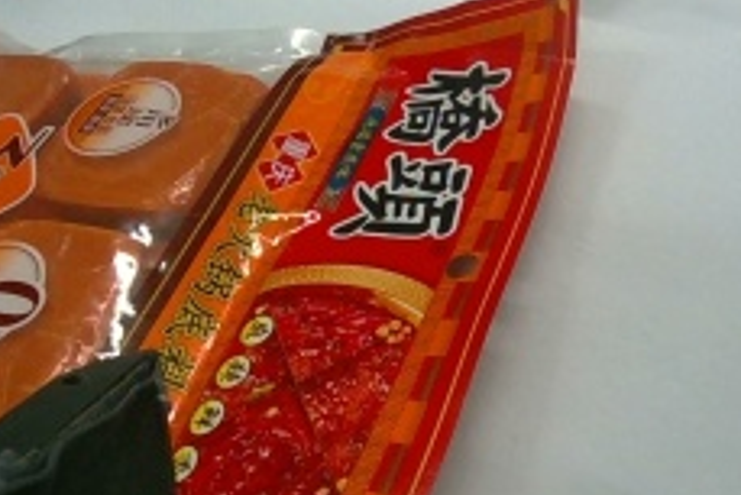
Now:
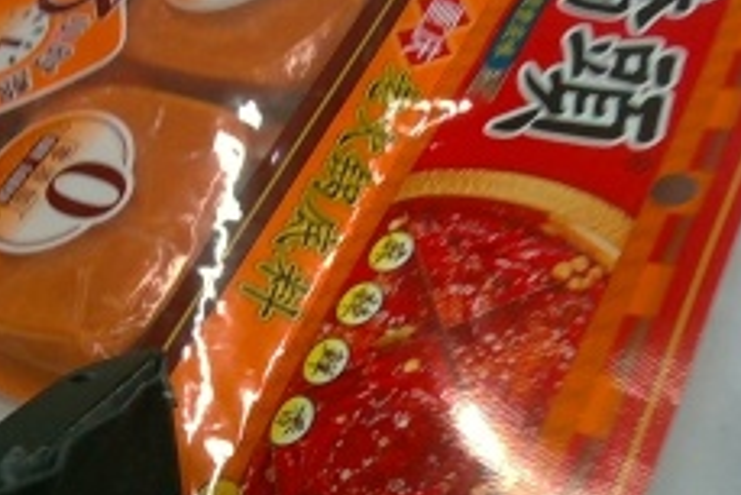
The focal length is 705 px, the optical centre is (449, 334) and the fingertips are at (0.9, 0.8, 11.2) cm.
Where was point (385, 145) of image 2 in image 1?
[252, 251]
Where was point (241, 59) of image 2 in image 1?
[132, 193]
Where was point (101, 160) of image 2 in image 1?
[18, 279]
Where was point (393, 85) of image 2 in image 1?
[256, 205]
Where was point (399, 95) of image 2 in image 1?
[262, 212]
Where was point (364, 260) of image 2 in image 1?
[236, 339]
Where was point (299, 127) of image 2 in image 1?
[181, 242]
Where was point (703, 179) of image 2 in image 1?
[482, 256]
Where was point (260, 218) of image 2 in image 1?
[151, 314]
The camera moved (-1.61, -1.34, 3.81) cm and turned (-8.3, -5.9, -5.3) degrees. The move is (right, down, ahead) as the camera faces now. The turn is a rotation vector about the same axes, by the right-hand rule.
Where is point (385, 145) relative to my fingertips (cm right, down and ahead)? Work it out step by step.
In image 1: (252, 251)
Lens distortion: small
Corrected for the turn = (252, 251) rotated by (8.3, 5.9, 5.3) degrees = (337, 133)
Parallax in x = 337 − 385 = -48 px
Pixels from centre = 337 − 449 = -112 px
Depth = (focal length × move right − pixels from centre × move ahead) ÷ parallax = (705 × (-1.61) − (-112) × 3.81) ÷ (-48) = (-1135.05 − (-426.72)) ÷ (-48) = -708.33 ÷ (-48) = 14.8 cm
Right of the camera = (x − centre x) × depth ÷ focal length = (385 − 449) × 14.8 ÷ 705 = -1.3 cm
Down from the camera = (y − centre y) × depth ÷ focal length = (145 − 334) × 14.8 ÷ 705 = -4.0 cm
Offset = (right, down, depth) − fingertips = (-1.3, -4.0, 14.8) − (0.9, 0.8, 11.2) = (-2.2, -4.8, 3.6) cm
Would the fingertips close on that exact spot? no
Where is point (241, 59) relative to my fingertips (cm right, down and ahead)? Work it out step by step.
In image 1: (132, 193)
Lens distortion: small
Corrected for the turn = (132, 193) rotated by (8.3, 5.9, 5.3) degrees = (223, 65)
Parallax in x = 223 − 241 = -18 px
Pixels from centre = 223 − 449 = -226 px
Depth = (focal length × move right − pixels from centre × move ahead) ÷ parallax = (705 × (-1.61) − (-226) × 3.81) ÷ (-18) = (-1135.05 − (-861.06)) ÷ (-18) = -273.99 ÷ (-18) = 15.2 cm
Right of the camera = (x − centre x) × depth ÷ focal length = (241 − 449) × 15.2 ÷ 705 = -4.5 cm
Down from the camera = (y − centre y) × depth ÷ focal length = (59 − 334) × 15.2 ÷ 705 = -5.9 cm
Offset = (right, down, depth) − fingertips = (-4.5, -5.9, 15.2) − (0.9, 0.8, 11.2) = (-5.4, -6.7, 4.0) cm
Would the fingertips close on that exact spot? no
